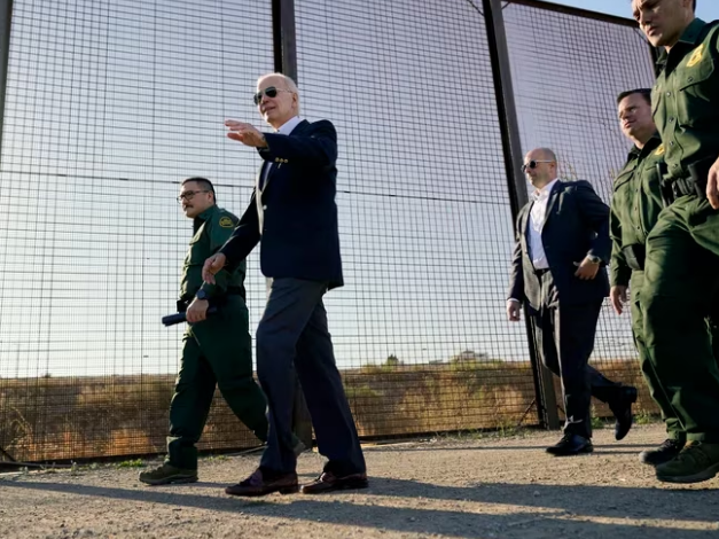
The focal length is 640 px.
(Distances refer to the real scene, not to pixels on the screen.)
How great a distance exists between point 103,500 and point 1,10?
3428 mm

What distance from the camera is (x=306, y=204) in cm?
253

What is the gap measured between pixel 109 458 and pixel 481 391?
282 cm

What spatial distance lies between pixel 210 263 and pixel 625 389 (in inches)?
98.6

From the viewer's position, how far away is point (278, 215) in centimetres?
252

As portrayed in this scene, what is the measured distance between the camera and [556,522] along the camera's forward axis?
1666 mm

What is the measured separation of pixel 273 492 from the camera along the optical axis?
239 centimetres

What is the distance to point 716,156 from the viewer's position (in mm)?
1981

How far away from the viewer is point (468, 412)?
5.15 m

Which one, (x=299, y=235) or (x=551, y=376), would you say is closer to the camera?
(x=299, y=235)

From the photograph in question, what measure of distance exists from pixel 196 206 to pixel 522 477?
89.2 inches

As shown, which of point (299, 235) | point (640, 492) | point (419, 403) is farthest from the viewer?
point (419, 403)

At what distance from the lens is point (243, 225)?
9.32 feet

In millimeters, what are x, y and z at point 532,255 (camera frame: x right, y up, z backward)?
(1074, 89, -3954)

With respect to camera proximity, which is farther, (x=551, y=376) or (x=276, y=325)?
(x=551, y=376)

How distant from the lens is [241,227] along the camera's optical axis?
284cm

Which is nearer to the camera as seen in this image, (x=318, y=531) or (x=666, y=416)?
(x=318, y=531)

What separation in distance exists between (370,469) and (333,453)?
2.94ft

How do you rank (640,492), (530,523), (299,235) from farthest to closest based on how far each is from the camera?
(299,235)
(640,492)
(530,523)

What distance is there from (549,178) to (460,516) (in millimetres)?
2741

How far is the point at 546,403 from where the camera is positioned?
17.4 ft

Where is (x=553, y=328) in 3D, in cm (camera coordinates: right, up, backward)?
(116, -35, -381)

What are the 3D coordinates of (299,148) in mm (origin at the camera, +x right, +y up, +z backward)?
(-220, 445, -2343)
